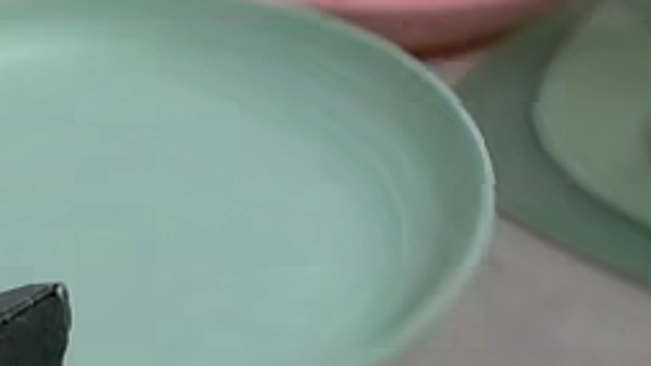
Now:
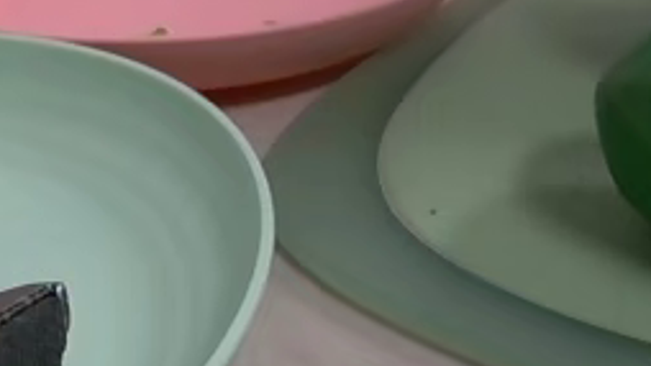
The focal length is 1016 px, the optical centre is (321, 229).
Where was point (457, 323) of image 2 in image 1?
[614, 247]
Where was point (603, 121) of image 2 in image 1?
out of view
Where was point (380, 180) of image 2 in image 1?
[541, 134]
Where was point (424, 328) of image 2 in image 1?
[589, 249]
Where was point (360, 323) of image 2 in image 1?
[539, 242]
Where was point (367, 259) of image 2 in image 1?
[540, 195]
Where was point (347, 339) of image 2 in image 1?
[531, 253]
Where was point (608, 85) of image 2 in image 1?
out of view
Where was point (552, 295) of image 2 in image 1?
out of view
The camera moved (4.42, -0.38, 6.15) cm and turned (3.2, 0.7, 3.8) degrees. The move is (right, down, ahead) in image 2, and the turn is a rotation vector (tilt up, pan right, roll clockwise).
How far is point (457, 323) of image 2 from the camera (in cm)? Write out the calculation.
In image 1: (614, 247)
Lens distortion: small
Without the rotation = (614, 247) rotated by (-3.2, -0.7, -3.8) degrees = (604, 285)
Disparity in x = 604 − 457 = 147 px
Pixels from centre = 604 − 321 = 283 px
Depth = (focal length × move right − pixels from centre × move ahead) ÷ disparity = (1016 × 4.42 − 283 × 6.15) ÷ 147 = (4490.72 − 1740.45) ÷ 147 = 2750.27 ÷ 147 = 18.7 cm
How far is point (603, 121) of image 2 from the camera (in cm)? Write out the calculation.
In image 1: out of view, so can't triangulate
Depth ≈ 19.3 cm
